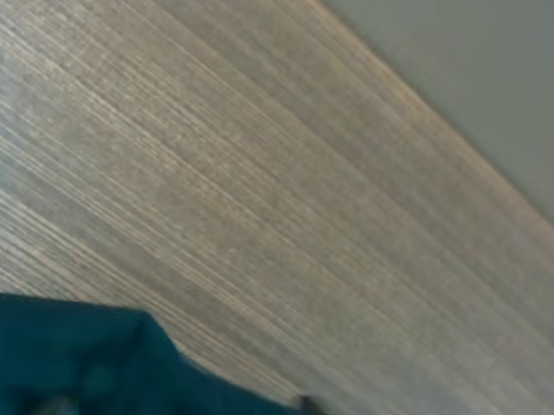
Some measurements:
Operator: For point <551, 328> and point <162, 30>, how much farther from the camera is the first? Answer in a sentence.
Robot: It's 10.4 cm farther away.
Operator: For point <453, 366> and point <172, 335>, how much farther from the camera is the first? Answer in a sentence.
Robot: It's 9.6 cm farther away.
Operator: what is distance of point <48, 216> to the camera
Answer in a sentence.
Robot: It's 22.5 cm away.
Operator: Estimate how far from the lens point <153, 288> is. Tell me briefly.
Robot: Somewhere near 24.2 cm.
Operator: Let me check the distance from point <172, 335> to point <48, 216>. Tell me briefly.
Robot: About 7.4 cm.
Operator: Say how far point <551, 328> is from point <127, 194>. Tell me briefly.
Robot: Somewhere around 30.8 cm.
